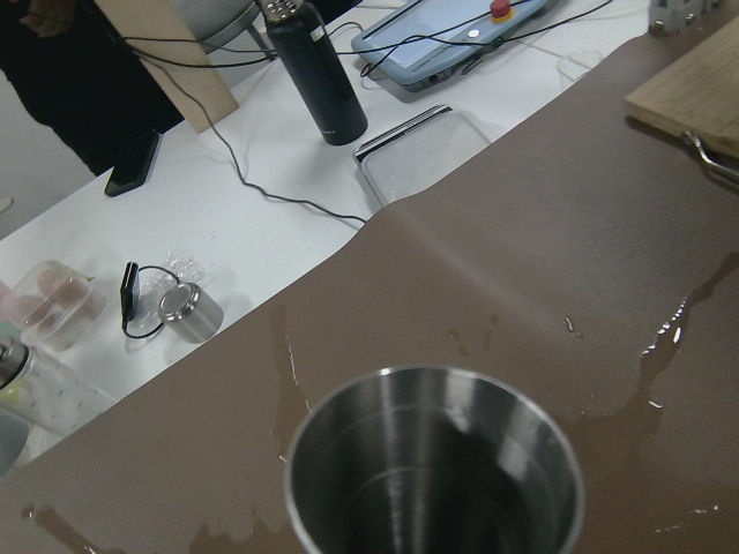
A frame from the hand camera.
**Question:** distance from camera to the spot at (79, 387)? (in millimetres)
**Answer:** 517

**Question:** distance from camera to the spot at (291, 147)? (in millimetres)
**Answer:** 831

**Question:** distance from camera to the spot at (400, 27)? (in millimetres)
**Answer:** 876

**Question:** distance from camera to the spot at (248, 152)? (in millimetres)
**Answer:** 868

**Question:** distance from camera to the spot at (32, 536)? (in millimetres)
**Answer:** 414

